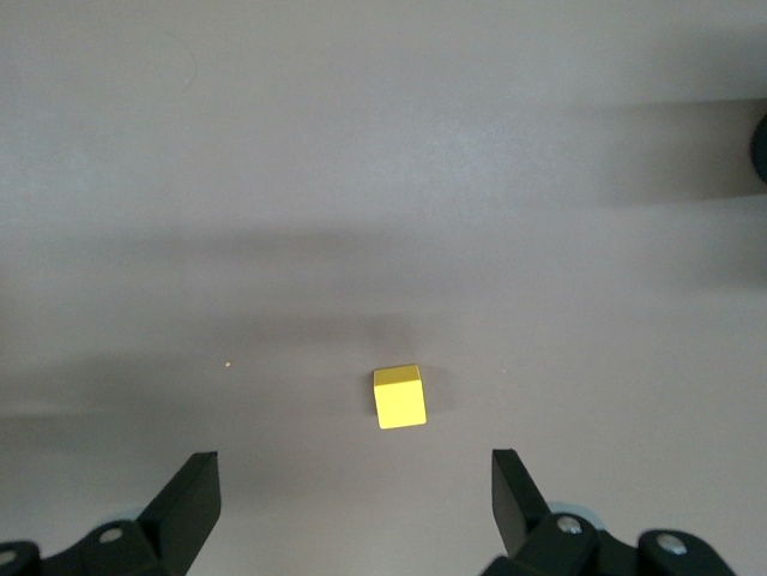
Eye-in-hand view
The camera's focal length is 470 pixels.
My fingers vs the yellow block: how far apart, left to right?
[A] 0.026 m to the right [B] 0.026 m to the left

A

